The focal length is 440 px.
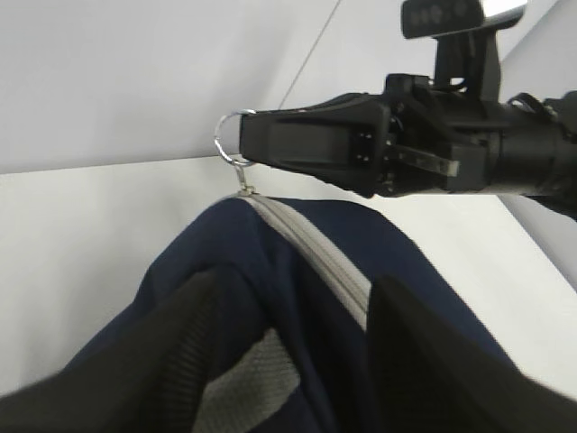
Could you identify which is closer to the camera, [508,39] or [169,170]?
[169,170]

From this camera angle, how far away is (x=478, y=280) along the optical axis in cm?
56.8

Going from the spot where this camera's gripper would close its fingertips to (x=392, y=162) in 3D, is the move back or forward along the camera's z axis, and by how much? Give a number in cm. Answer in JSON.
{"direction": "forward", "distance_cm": 10.6}

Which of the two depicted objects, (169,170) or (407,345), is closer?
(407,345)

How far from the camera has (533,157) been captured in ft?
0.754

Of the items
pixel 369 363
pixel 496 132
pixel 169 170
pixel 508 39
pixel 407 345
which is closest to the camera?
pixel 407 345

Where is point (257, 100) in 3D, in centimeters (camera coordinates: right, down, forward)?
(-3.3, -10.5, 46.2)

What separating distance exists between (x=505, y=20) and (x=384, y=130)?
76 millimetres

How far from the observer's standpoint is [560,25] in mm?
649

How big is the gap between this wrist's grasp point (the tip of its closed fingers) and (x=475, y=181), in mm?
137

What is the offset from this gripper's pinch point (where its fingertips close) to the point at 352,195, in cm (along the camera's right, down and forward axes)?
(7.9, -4.0, 44.2)

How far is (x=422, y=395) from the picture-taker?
81mm

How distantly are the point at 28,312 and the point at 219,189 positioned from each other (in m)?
0.208

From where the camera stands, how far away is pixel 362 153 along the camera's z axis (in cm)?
23.1

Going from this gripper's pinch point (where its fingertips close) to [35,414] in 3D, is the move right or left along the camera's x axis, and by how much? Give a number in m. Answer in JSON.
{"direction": "left", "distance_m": 0.033}

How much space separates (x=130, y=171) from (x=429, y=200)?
1.373 ft

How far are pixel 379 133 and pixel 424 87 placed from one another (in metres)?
0.039

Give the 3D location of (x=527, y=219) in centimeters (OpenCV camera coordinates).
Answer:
(38.8, 2.9, 72.7)

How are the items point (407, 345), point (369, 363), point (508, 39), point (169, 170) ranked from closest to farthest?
point (407, 345) < point (369, 363) < point (169, 170) < point (508, 39)

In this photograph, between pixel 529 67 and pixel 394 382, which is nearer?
pixel 394 382

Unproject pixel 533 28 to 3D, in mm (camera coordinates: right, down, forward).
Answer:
(370, -262, 678)

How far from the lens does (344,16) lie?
0.427 metres

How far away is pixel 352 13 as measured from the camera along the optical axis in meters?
0.431

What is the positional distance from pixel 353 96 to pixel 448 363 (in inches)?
7.29

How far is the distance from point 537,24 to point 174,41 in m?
0.585

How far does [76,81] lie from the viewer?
0.330 meters

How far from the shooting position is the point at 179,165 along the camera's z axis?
455mm
